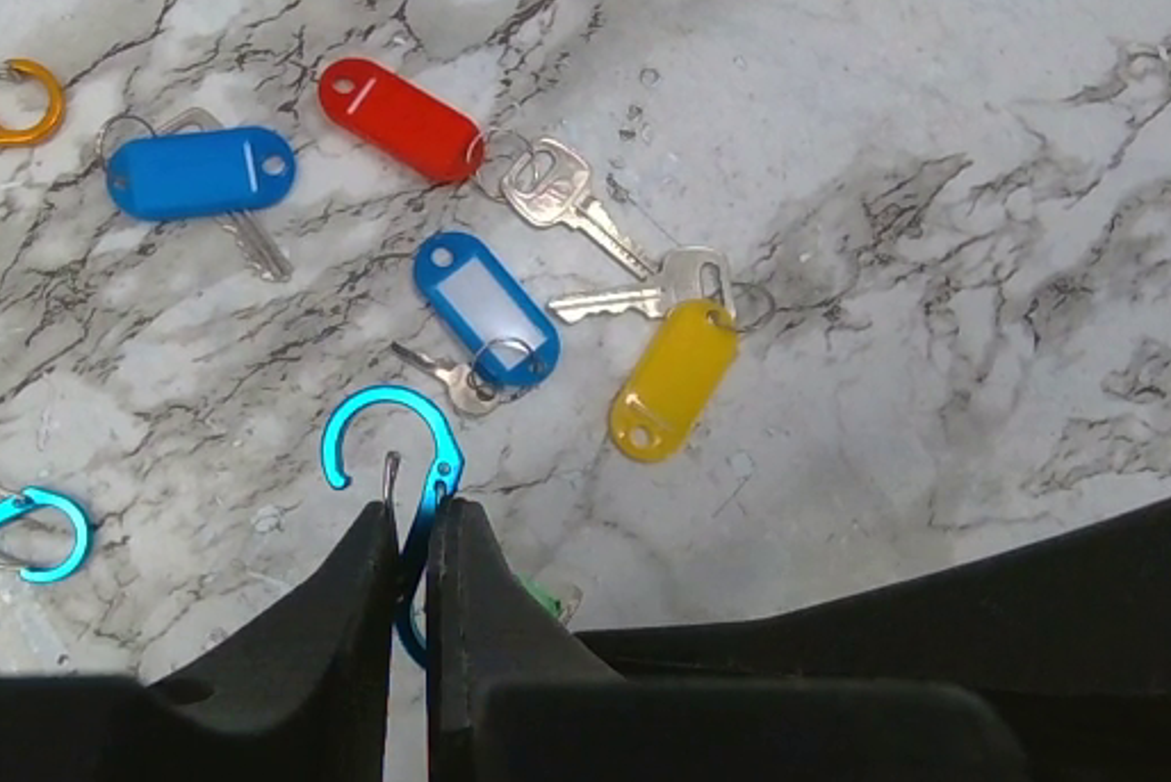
Report the longest visible dimension of the blue tag @ column 511, row 340. Give it in centimetres.
4.9
How much jaw opening does the blue tag @ column 511, row 340 require, in centimetres?
2.1
How far does the camera sit from the blue clip @ column 21, row 502, in centimetres?
21.9
